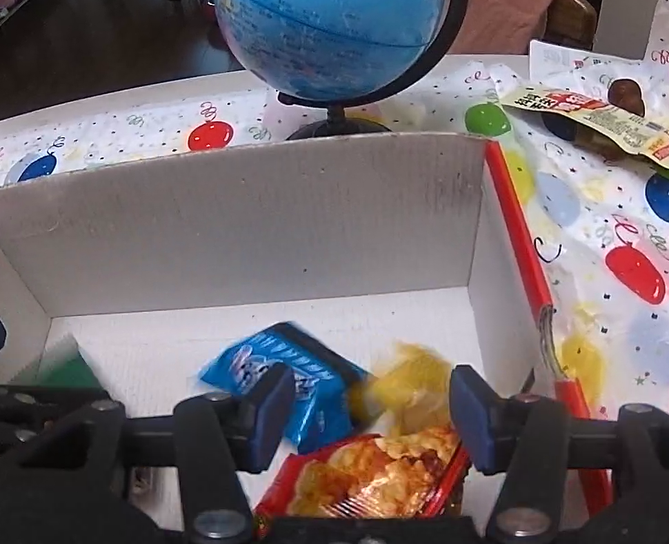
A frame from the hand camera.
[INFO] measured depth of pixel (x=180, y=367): 28.2 cm.
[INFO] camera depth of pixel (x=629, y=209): 32.1 cm.
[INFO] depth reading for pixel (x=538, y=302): 16.8 cm.
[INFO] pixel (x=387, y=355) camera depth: 27.6 cm.
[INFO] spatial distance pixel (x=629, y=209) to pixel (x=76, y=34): 315.0 cm.
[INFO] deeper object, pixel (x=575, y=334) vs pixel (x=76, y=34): Pixel (x=76, y=34).
